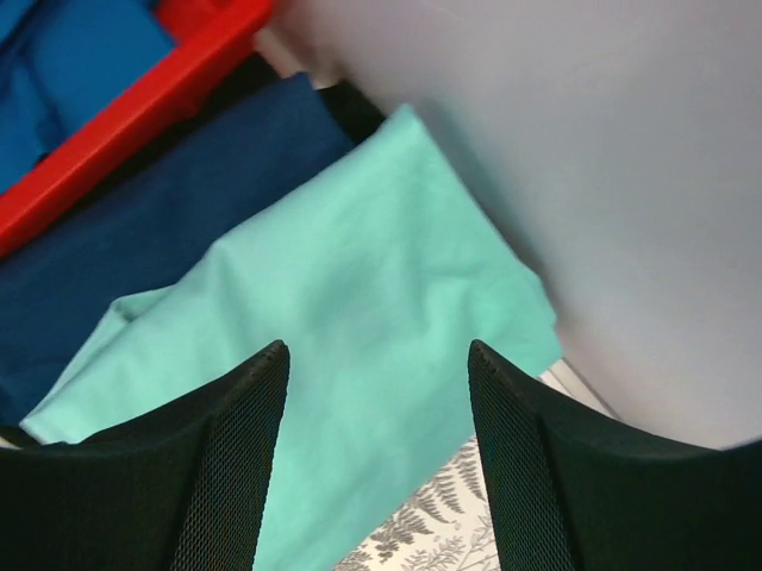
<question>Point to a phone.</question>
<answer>not in frame</answer>
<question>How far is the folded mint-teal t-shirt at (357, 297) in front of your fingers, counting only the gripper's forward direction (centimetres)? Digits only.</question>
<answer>7.2</answer>
